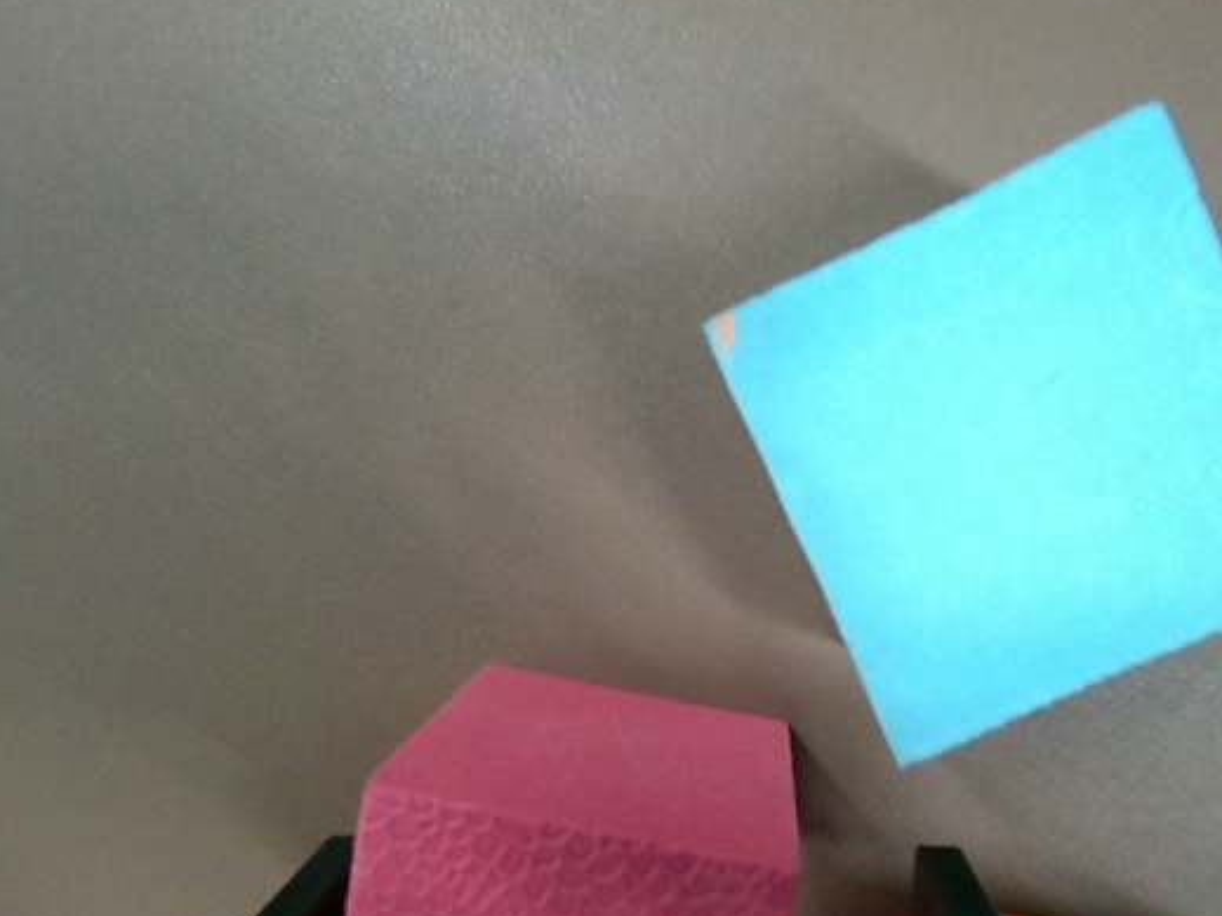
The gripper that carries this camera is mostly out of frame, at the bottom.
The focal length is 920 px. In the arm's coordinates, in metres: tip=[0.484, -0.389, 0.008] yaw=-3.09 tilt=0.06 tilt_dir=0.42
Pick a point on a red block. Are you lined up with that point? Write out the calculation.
Red block: at (580, 863)
Where the gripper would land: (647, 889)
Offset right in the image ≈ -0.004 m
Offset up in the image ≈ 0.024 m
Image right, in the arm's axes = (cos(yaw), sin(yaw)) = (cos(-3.09), sin(-3.09)) = (-0.999, -0.052)
Image up, in the arm's axes = (-sin(yaw), cos(yaw)) = (0.052, -0.999)
Move = offset right · image right + offset up · image up = -0.004 · (-0.999, -0.052) + 0.024 · (0.052, -0.999) = (0.005, -0.024) m
New position = tip + move = (0.484, -0.389) + (0.005, -0.024) = (0.489, -0.413) m
Length of the move = √(0.005² + (-0.024)²) = 0.025 m
Lined up (within 0.02 m)? 0.025 ≥ 0.02, so no
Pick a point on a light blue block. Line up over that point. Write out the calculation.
Light blue block: at (1013, 410)
Where the gripper would land: (647, 889)
Offset right in the image ≈ 0.051 m
Offset up in the image ≈ 0.082 m
Image right, in the arm's axes = (cos(yaw), sin(yaw)) = (cos(-3.09), sin(-3.09)) = (-0.999, -0.052)
Image up, in the arm's axes = (-sin(yaw), cos(yaw)) = (0.052, -0.999)
Move = offset right · image right + offset up · image up = 0.051 · (-0.999, -0.052) + 0.082 · (0.052, -0.999) = (-0.047, -0.085) m
New position = tip + move = (0.484, -0.389) + (-0.047, -0.085) = (0.437, -0.474) m
Length of the move = √((-0.047)² + (-0.085)²) = 0.097 m
Lined up before the move (within 0.02 m)? 0.097 ≥ 0.02, so no
